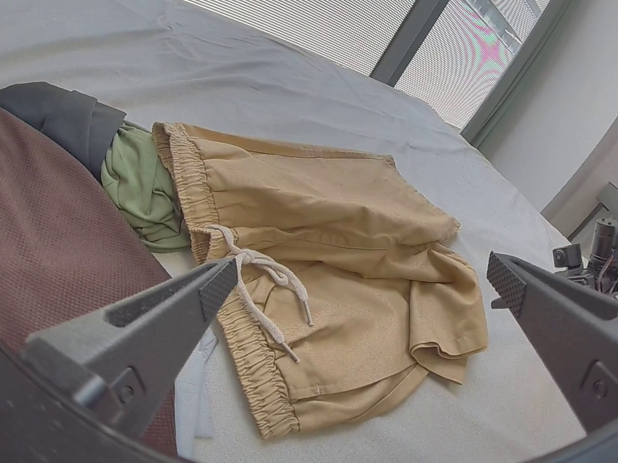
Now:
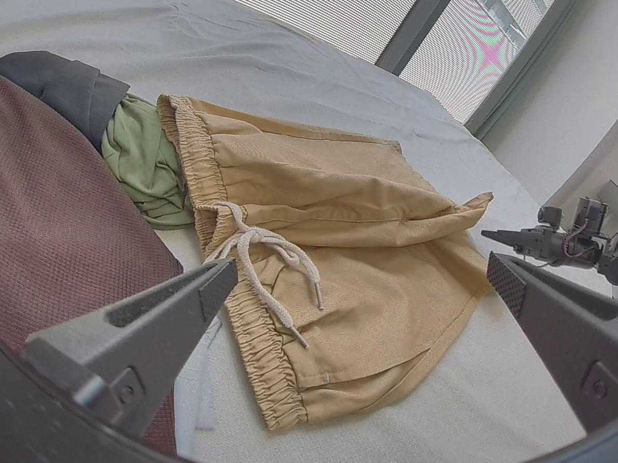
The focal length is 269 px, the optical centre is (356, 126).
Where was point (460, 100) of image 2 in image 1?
[458, 105]
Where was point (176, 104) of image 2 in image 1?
[171, 131]
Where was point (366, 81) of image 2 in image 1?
[360, 94]
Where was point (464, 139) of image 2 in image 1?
[460, 148]
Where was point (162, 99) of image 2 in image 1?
[157, 126]
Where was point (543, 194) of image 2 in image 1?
[542, 198]
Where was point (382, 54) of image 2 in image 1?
[378, 64]
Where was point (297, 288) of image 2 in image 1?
[287, 306]
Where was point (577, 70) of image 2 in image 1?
[573, 73]
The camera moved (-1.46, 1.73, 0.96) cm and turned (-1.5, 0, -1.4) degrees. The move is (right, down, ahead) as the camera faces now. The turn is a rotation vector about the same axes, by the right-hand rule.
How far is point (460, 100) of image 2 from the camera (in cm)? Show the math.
In image 1: (458, 105)
Lens distortion: small
Without the rotation = (458, 105) rotated by (1.5, 0, 1.4) degrees = (459, 100)
Shift in x = 459 - 460 = -1 px, too small to triangulate
Depth by eye ≈ 198.5 cm
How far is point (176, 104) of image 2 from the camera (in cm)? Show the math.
In image 1: (171, 131)
Lens distortion: too large to triangulate
Depth by eye ≈ 23.3 cm
